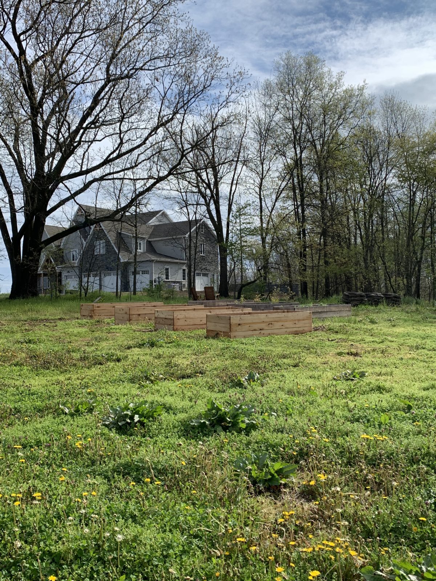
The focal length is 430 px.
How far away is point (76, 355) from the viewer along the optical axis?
7293mm

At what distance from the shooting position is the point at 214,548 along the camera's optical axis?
2.06 m

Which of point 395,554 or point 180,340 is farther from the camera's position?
point 180,340

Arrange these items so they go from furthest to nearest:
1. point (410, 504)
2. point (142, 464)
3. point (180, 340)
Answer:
point (180, 340), point (142, 464), point (410, 504)

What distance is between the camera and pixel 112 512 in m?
2.32

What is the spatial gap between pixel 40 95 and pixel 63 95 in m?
1.01

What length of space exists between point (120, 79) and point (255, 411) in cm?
1819

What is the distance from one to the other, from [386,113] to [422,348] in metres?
26.1

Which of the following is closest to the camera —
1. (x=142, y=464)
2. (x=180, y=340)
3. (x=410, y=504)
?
(x=410, y=504)

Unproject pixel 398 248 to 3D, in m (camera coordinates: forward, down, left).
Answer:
(31.41, -3.07, -13.32)

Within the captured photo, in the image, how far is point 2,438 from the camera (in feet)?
11.0

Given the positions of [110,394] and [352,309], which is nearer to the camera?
[110,394]

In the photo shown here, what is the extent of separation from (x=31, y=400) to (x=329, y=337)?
676 centimetres

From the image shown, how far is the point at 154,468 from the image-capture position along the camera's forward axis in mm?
2850

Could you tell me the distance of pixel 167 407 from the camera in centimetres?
415

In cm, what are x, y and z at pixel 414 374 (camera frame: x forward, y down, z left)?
(560, 110, -257)

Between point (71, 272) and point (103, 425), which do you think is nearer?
point (103, 425)

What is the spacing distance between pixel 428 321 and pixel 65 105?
1610 centimetres

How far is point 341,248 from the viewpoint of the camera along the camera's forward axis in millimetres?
26094

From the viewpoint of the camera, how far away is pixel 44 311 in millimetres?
17062

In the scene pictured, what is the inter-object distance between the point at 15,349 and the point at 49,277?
19.4 meters

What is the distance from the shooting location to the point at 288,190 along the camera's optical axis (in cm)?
2627

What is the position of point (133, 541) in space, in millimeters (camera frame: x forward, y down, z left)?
(2070, 1219, 410)
